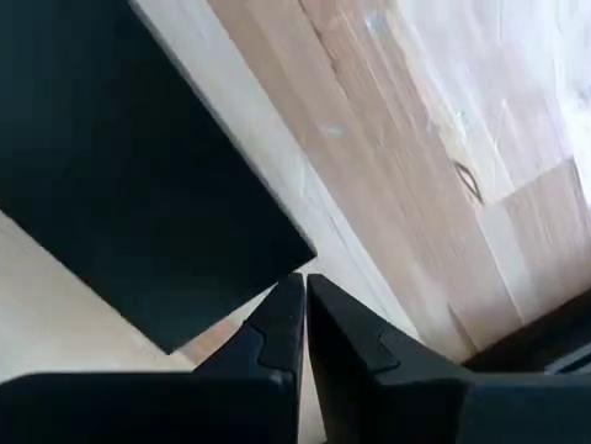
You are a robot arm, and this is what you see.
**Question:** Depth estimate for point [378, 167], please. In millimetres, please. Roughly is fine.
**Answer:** 145

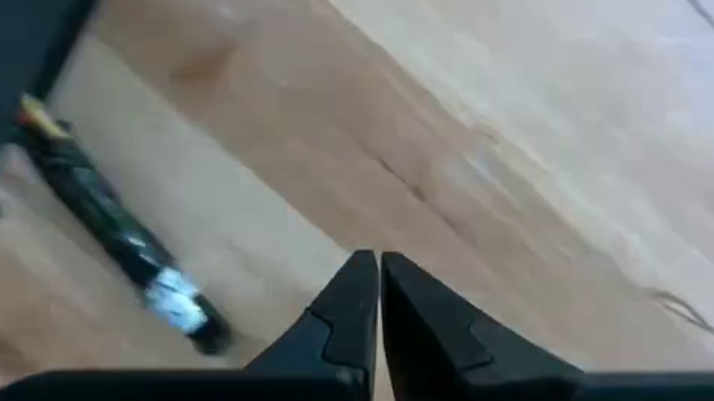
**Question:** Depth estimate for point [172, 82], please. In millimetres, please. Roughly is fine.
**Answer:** 112

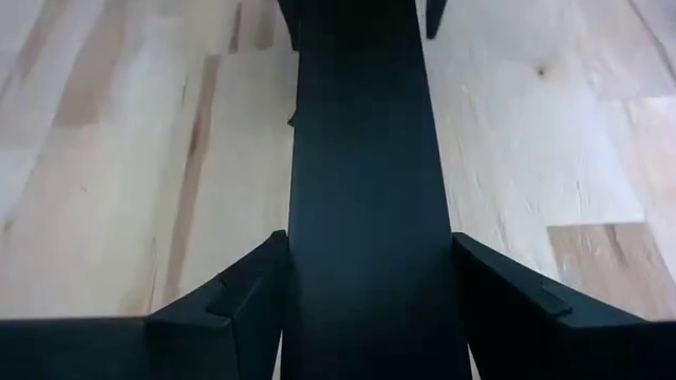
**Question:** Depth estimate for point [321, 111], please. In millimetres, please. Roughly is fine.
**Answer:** 112

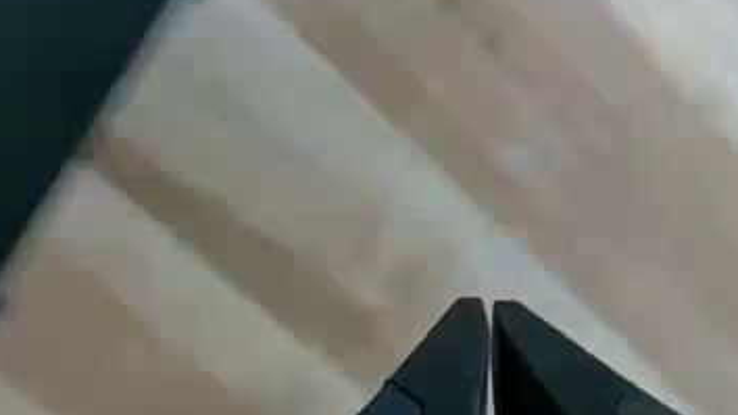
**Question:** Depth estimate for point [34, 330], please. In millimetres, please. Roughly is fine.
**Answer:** 131

